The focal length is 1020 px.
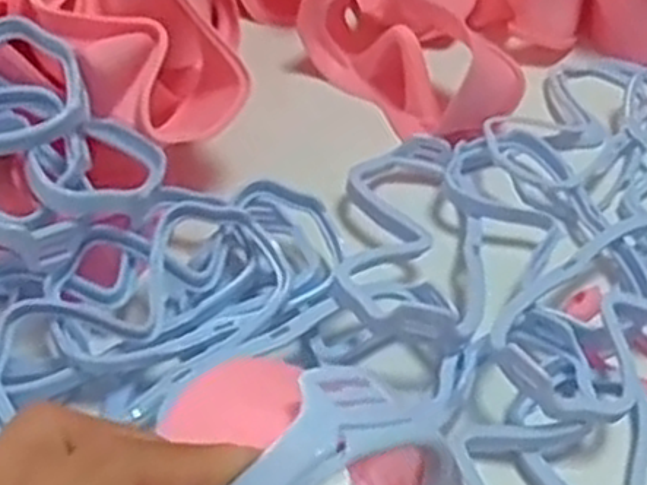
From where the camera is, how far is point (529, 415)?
0.49 metres

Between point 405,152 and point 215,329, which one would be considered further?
point 405,152

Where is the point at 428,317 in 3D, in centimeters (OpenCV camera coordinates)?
(5.1, 3.6, 48.2)

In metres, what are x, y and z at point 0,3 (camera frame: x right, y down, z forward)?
(-0.173, -0.129, 0.560)

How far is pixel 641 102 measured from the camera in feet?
2.11

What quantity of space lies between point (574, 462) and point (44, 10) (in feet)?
1.18

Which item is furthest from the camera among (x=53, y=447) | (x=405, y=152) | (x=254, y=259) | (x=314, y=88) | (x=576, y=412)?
(x=314, y=88)

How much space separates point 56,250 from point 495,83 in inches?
10.86

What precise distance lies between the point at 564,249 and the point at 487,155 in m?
0.08

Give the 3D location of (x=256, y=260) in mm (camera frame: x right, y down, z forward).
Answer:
(-35, 9, 544)

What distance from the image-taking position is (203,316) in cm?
52.7

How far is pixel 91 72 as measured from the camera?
0.53m

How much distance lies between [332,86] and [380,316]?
0.22 m

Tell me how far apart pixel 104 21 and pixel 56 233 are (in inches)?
5.07

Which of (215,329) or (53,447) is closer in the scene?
(53,447)

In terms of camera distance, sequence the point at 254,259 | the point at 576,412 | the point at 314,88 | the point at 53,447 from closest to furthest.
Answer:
the point at 53,447 < the point at 576,412 < the point at 254,259 < the point at 314,88

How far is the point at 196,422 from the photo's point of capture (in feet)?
0.88

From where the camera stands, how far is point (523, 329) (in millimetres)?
516

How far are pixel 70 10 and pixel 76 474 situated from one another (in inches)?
15.45

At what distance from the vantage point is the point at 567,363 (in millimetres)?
505

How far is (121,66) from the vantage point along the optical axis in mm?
539

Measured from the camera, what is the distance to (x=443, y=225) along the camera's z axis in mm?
591

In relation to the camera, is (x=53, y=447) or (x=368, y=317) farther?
(x=368, y=317)
